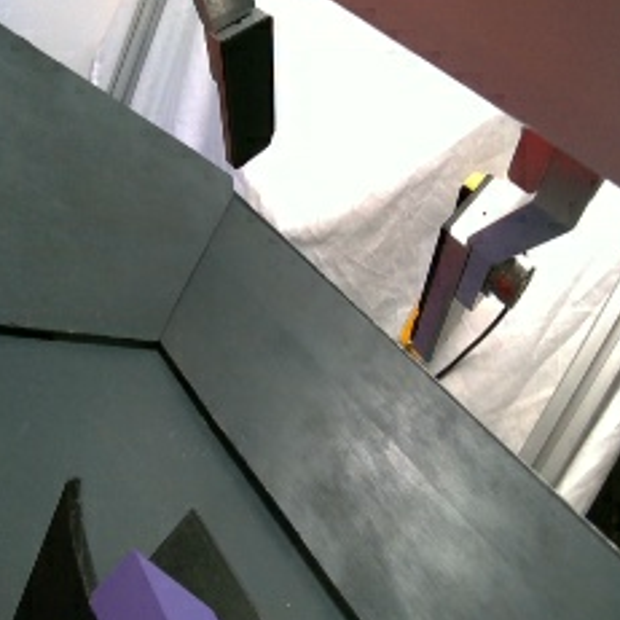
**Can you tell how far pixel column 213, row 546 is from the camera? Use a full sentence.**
The z-distance from the camera to pixel column 213, row 546 is 0.266 meters.

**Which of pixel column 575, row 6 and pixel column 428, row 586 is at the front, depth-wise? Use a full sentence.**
For pixel column 575, row 6 versus pixel column 428, row 586, closer to the camera is pixel column 575, row 6.

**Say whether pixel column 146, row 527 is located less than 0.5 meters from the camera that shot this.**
Yes

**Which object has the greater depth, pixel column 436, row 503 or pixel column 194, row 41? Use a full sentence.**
Between pixel column 194, row 41 and pixel column 436, row 503, the one that lies farther from the camera is pixel column 194, row 41.

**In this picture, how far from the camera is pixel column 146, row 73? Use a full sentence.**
Along the camera's viewing axis, pixel column 146, row 73 is 0.913 meters out.

